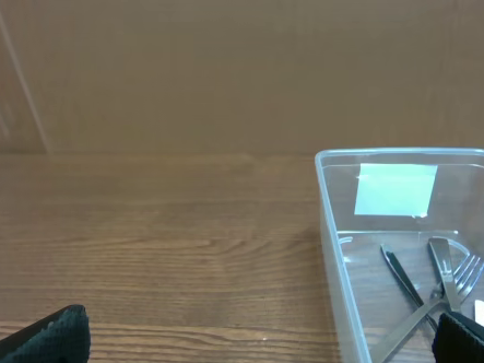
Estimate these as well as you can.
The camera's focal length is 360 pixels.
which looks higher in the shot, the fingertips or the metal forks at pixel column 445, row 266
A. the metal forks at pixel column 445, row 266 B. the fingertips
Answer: A.
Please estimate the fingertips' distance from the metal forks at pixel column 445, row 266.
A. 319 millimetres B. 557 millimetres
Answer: A.
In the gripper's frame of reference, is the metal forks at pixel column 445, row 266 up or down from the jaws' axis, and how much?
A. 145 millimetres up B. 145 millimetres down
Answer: B.
